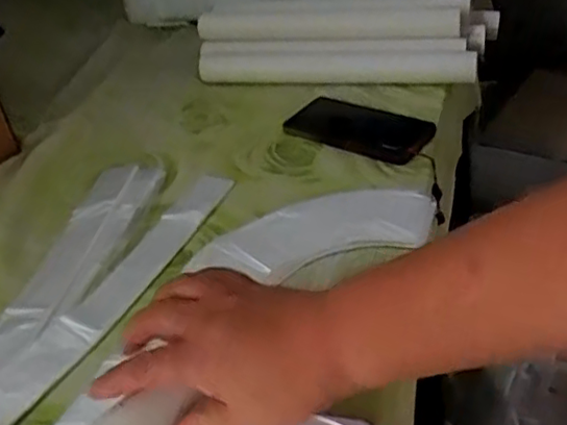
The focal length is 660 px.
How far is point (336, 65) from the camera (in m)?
0.821
